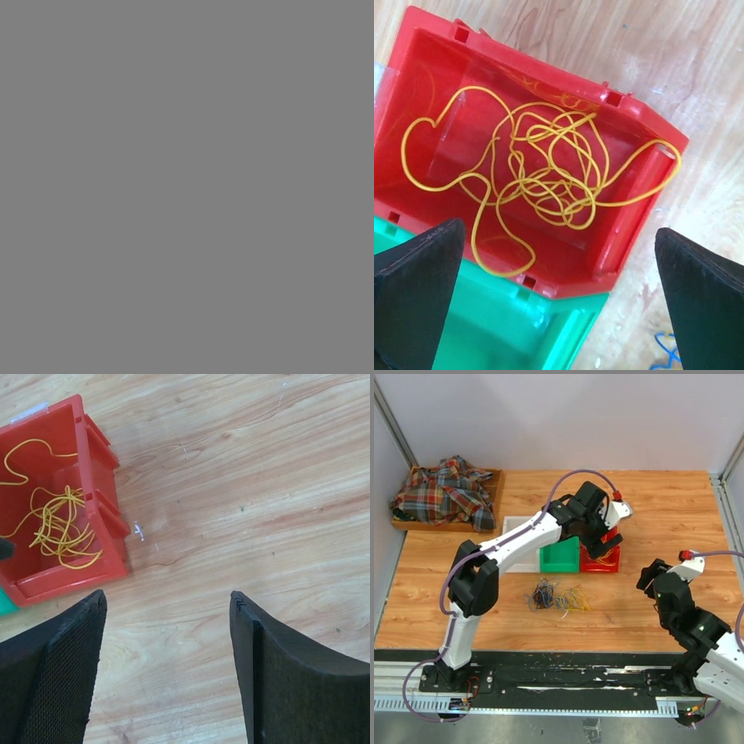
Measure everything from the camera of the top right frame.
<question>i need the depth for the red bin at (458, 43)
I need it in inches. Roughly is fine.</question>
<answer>about 7in</answer>
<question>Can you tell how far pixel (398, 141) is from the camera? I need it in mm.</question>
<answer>about 209mm</answer>
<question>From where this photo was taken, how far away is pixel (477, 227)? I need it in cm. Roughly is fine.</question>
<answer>about 22cm</answer>
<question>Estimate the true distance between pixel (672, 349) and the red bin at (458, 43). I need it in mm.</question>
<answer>about 276mm</answer>
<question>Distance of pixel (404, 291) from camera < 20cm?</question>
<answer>yes</answer>
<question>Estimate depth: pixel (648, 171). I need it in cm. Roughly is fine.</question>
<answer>about 21cm</answer>
